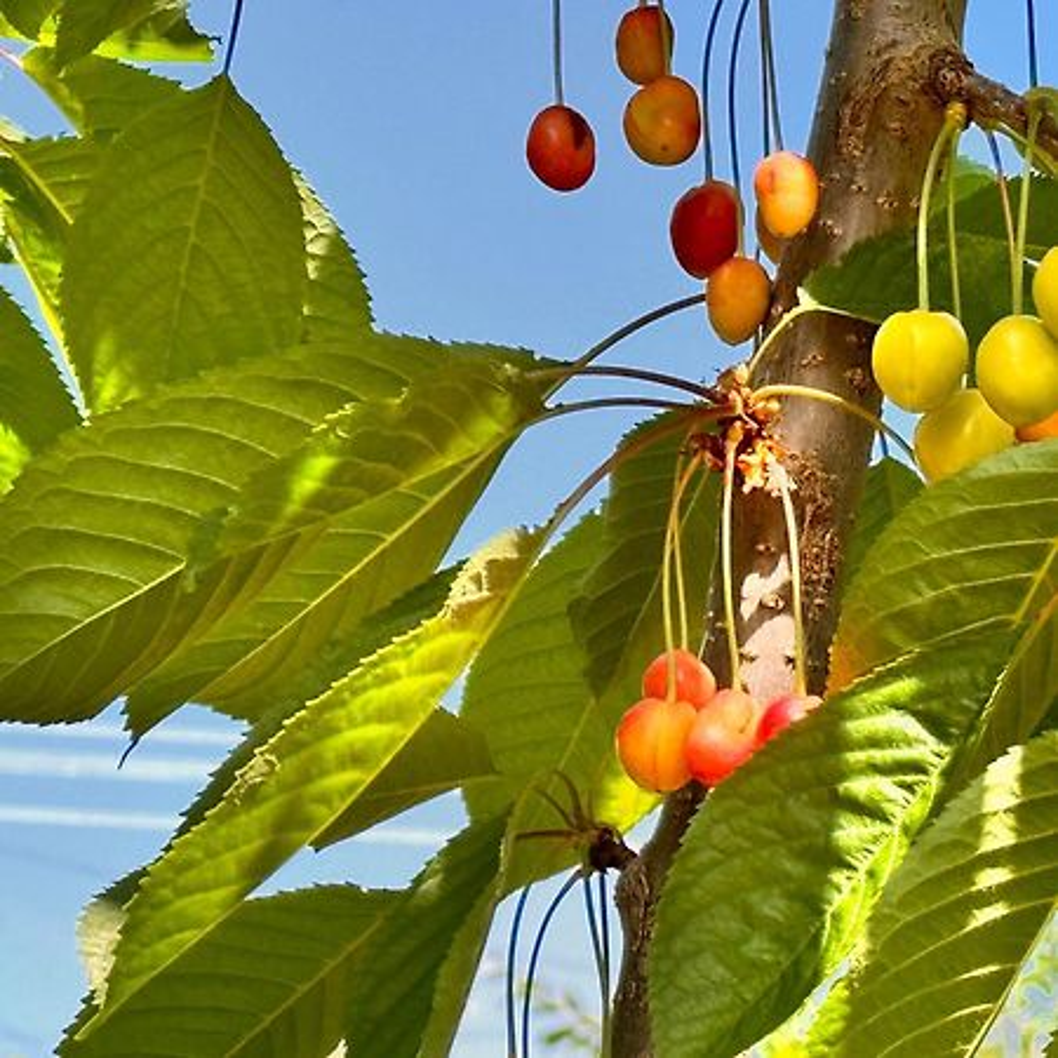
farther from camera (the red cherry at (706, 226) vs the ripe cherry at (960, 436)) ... The red cherry.
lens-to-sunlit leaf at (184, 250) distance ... 0.79 m.
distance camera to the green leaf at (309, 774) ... 0.59 m.
